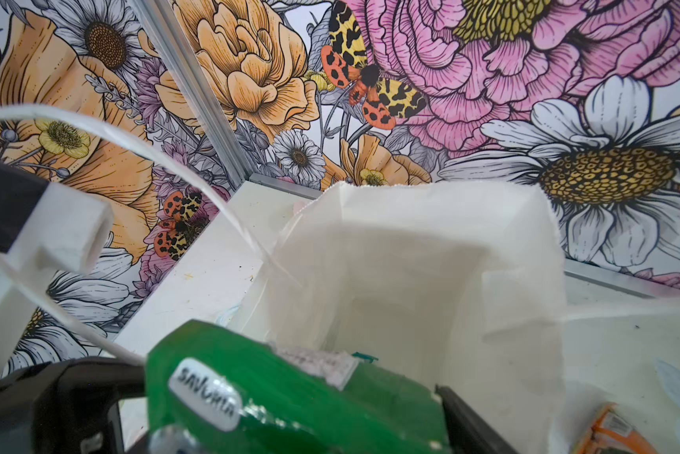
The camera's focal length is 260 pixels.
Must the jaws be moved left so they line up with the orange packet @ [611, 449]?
no
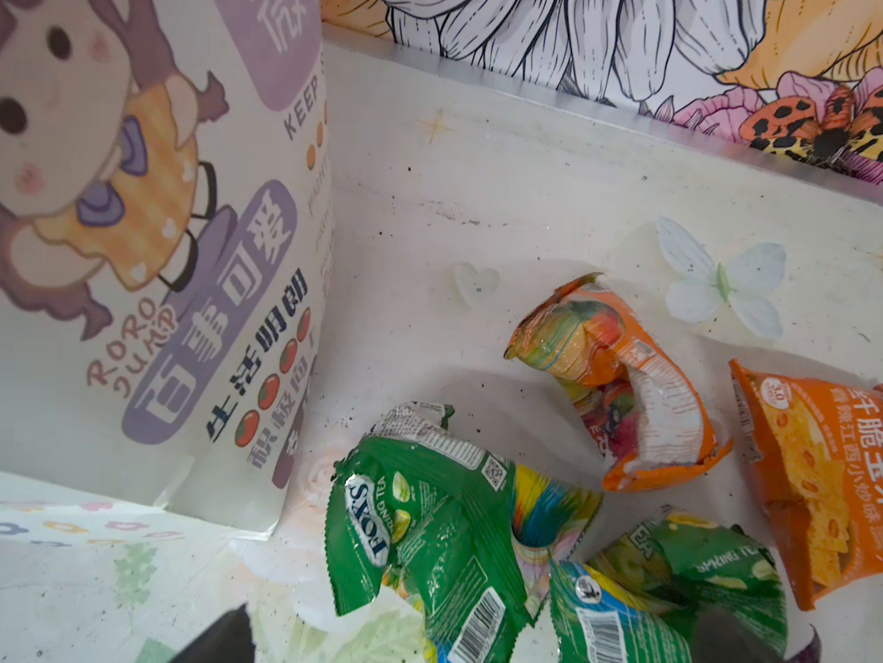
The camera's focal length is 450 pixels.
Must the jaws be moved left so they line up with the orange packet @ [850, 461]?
no
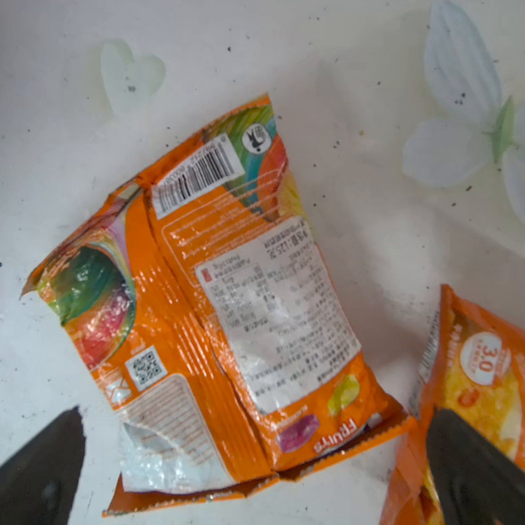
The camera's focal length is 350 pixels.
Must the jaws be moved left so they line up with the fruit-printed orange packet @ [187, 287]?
yes
